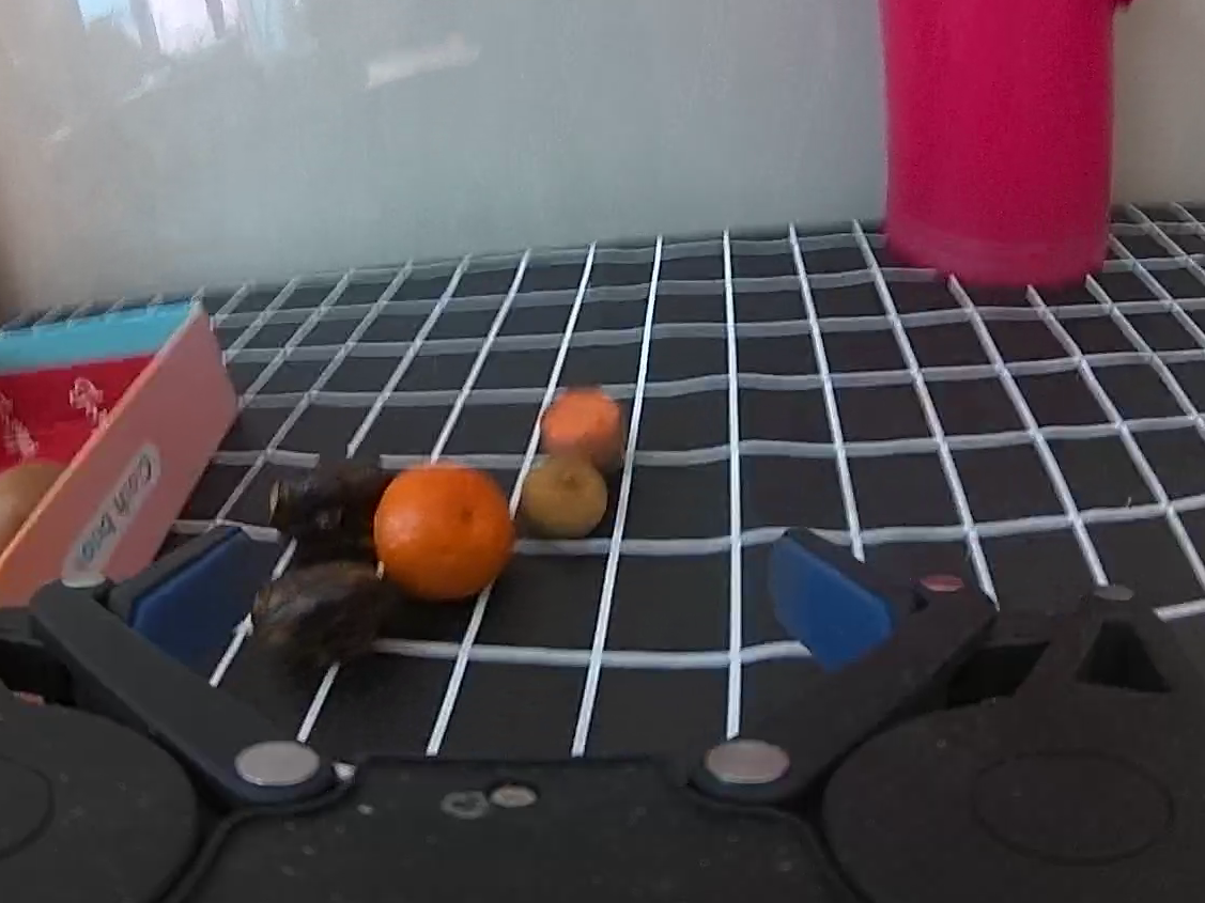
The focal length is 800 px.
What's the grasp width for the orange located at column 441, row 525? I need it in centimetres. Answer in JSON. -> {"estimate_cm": 4.2}
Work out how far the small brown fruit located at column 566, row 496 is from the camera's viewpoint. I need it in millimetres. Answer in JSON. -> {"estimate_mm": 249}
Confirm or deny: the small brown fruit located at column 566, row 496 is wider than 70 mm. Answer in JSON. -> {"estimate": false}
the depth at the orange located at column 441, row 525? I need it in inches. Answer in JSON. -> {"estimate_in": 9.0}
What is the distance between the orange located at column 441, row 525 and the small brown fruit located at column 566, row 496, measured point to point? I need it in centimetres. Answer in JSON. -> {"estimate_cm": 4.3}
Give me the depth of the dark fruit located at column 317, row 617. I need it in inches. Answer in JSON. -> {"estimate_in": 8.3}
